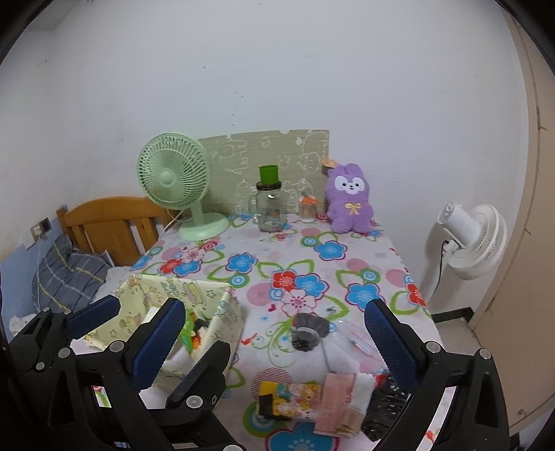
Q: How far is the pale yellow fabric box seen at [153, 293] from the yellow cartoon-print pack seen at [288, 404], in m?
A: 0.280 meters
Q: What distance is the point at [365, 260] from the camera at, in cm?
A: 47.8 centimeters
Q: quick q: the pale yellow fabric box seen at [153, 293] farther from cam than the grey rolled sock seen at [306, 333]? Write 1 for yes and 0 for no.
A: 1
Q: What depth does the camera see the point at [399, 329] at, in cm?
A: 7.5 centimeters
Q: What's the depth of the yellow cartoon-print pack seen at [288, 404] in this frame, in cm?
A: 19.1 centimeters
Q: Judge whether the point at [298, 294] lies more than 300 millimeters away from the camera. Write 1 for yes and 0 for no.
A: 1
